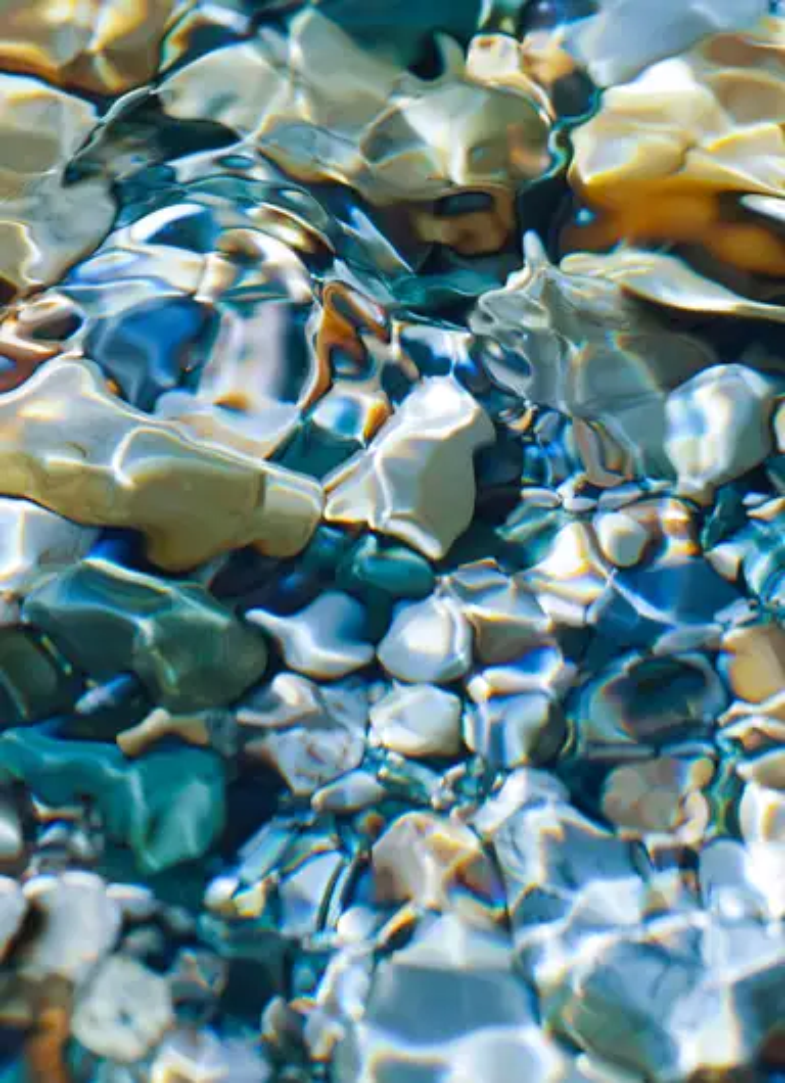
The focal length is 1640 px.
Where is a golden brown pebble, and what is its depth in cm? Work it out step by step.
Location: (377, 121)
Edges: (180, 68), (544, 170)
Size in the image = √((544 − 180)² + (170 − 68)²) = 378 px
Real size ≈ 10.0 cm
Depth = focal length × real size / size in the image = 1640 × 10.0 / 378 = 43.4 cm
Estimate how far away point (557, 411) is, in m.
0.42
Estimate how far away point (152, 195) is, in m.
0.43
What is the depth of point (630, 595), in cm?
38.9
